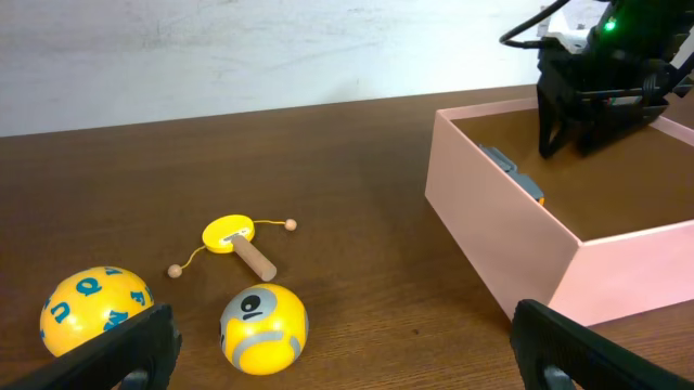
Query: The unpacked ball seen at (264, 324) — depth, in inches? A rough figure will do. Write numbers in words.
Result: eight inches
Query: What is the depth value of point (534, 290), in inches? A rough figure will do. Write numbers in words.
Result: ten inches
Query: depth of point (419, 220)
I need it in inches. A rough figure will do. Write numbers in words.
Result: fourteen inches
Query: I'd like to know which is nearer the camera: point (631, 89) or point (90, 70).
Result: point (631, 89)
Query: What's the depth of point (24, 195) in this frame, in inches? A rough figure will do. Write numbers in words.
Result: sixteen inches
